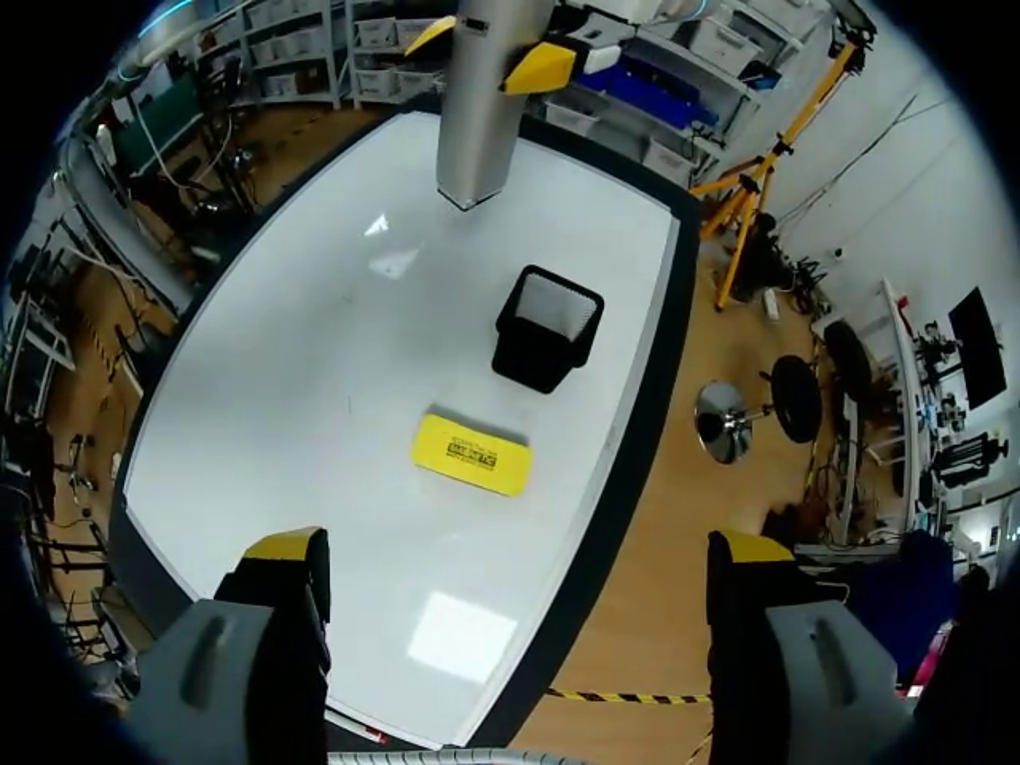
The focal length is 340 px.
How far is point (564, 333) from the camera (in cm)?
36.1
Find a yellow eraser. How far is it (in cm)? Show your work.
Position in the image: (475, 458)
Endpoints: (416, 436), (527, 475)
Span in pixels = √((527 - 416)² + (475 - 436)²) = 118 px
Physical span ≈ 10.9 cm
Depth = focal length · physical span / span in pixels = 340 · 10.9 / 118 = 31.4 cm
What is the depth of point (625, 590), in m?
1.042
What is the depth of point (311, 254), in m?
0.362
